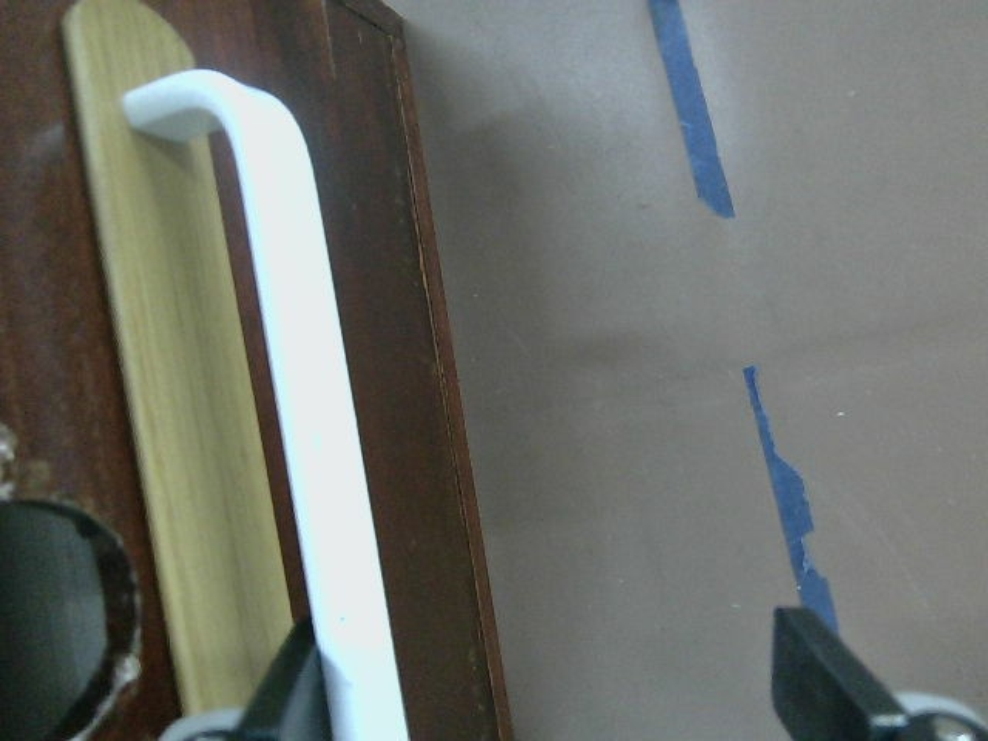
Operator: What is the distance that the fingertips are from the white bar handle (cm)? Format: JSON
Robot: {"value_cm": 13.4}
